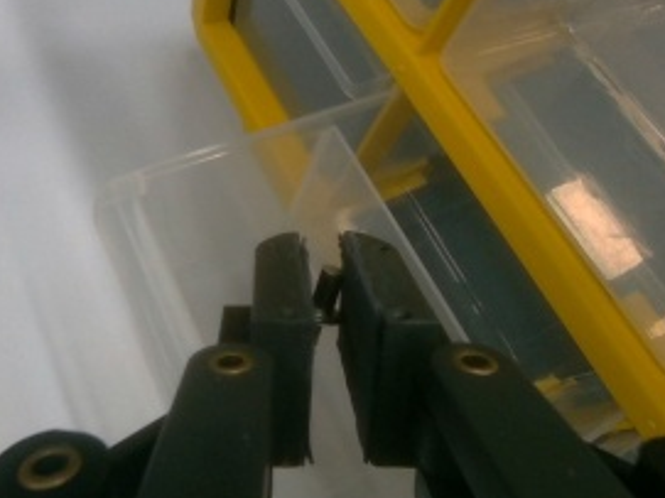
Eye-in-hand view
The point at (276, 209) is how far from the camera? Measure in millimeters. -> 193 mm
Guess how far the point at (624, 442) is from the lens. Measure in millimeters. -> 148 mm
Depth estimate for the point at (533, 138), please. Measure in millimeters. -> 153 mm
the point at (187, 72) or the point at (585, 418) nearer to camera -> the point at (585, 418)
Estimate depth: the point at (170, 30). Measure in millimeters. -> 298 mm
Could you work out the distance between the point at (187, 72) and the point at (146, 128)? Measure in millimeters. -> 46 mm
